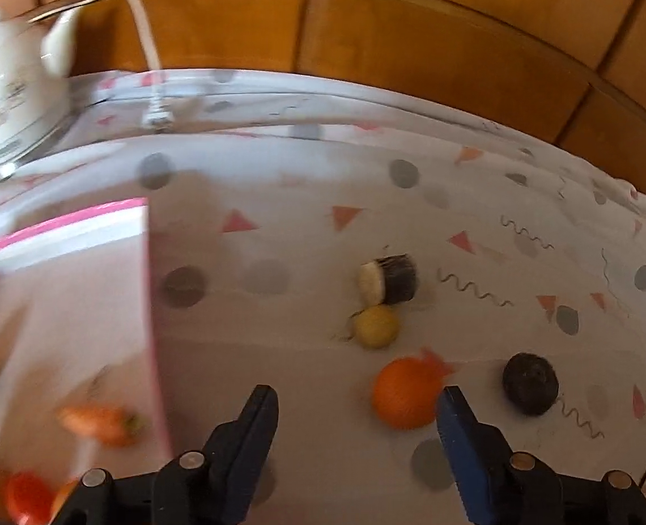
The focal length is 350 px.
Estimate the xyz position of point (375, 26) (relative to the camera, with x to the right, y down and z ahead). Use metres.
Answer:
(0.052, -0.276, 0.335)

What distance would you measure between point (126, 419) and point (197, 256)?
120 mm

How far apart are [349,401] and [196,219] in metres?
0.167

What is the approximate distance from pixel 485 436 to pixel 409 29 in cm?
41.5

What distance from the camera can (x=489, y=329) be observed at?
0.231 meters

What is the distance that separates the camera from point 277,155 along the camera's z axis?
0.952 ft

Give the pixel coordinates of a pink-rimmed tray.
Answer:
[96, 312]

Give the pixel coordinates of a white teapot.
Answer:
(3, 93)

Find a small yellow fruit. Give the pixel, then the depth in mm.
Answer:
(375, 326), 197 mm

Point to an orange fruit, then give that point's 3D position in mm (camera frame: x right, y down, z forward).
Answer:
(406, 393), at (41, 65, 161)

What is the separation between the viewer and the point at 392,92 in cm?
38.7

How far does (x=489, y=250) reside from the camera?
28.5 centimetres

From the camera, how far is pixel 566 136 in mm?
410

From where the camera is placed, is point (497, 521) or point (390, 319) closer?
point (497, 521)

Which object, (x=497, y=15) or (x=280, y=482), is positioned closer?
(x=280, y=482)

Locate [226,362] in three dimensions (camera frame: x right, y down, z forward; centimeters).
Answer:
(-5.5, 5.4, 18.5)

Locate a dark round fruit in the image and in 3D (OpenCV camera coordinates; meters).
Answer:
(530,383), at (0.132, 0.075, 0.184)

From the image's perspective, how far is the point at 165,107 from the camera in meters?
0.299

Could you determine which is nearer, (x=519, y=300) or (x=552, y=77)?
(x=519, y=300)

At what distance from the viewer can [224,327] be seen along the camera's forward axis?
198 millimetres

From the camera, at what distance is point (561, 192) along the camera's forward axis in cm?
33.5

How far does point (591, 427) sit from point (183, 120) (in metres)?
0.476
